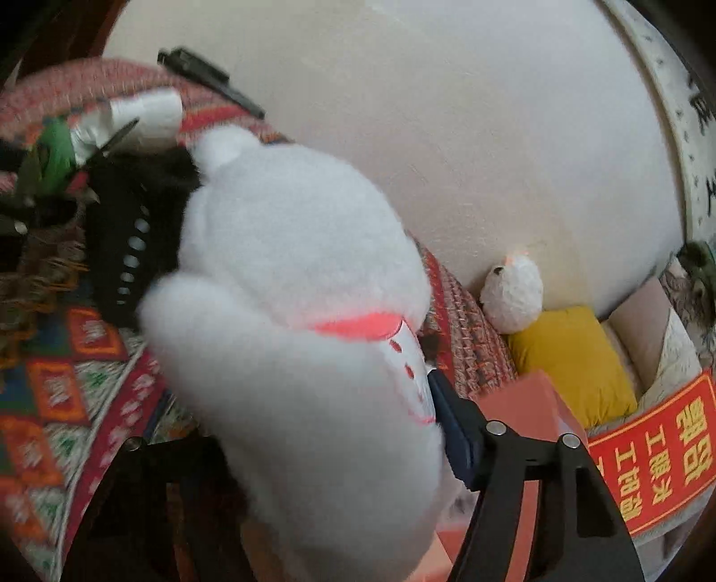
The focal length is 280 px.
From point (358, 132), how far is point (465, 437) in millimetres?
495

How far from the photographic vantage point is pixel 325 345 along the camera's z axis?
0.073 metres

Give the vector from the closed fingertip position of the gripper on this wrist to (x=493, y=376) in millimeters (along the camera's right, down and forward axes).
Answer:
(218, 71, 240)

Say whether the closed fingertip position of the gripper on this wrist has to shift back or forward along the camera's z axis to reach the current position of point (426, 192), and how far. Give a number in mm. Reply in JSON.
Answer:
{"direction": "forward", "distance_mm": 348}

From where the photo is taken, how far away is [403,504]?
0.062 m

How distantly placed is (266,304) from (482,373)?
0.350 m

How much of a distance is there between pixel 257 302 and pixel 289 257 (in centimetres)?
1.7

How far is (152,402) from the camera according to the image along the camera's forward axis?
3.89 inches

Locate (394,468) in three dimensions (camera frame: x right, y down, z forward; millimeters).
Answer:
(12, 44, 65)

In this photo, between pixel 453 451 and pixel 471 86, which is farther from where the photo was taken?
pixel 471 86

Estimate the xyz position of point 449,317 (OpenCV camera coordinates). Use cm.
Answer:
(13.3, 1.5, 35.2)

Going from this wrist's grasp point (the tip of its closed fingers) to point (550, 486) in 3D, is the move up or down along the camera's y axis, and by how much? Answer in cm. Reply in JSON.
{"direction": "down", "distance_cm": 1.8}

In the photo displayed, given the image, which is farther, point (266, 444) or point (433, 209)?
point (433, 209)

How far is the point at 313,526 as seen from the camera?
0.060 meters

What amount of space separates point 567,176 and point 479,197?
22.5 centimetres

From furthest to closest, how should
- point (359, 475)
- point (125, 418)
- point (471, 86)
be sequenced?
point (471, 86), point (125, 418), point (359, 475)

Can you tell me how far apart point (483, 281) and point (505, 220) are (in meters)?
0.155

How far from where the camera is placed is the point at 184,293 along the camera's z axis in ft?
0.233

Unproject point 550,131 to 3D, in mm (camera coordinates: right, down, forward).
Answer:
(392, -341, 347)

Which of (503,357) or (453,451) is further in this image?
(503,357)

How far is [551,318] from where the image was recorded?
587 mm

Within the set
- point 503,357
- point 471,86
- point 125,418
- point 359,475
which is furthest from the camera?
point 503,357

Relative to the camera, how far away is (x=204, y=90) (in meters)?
0.297

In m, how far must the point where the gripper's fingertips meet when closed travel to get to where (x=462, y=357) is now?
0.235

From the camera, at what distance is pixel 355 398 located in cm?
6.8

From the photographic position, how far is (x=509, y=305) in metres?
0.532

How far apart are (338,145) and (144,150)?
38.4cm
